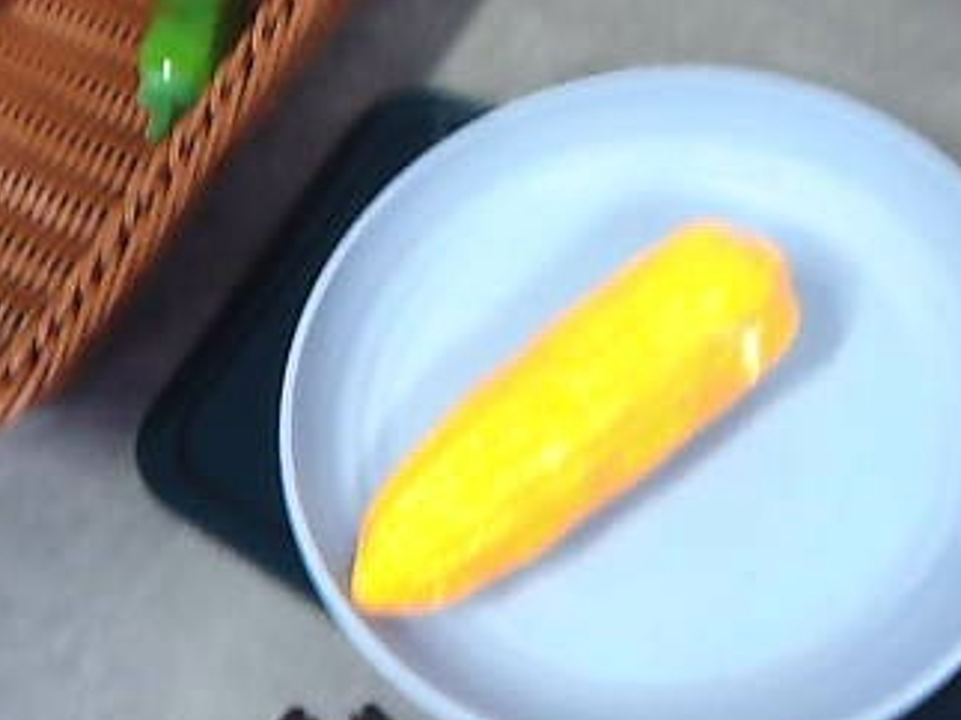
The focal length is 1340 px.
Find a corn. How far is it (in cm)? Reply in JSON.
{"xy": [578, 415], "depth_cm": 33.6}
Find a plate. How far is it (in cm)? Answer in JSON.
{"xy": [900, 611], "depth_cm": 33.4}
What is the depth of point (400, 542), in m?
0.343
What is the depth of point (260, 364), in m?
0.416
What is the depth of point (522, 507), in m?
0.339
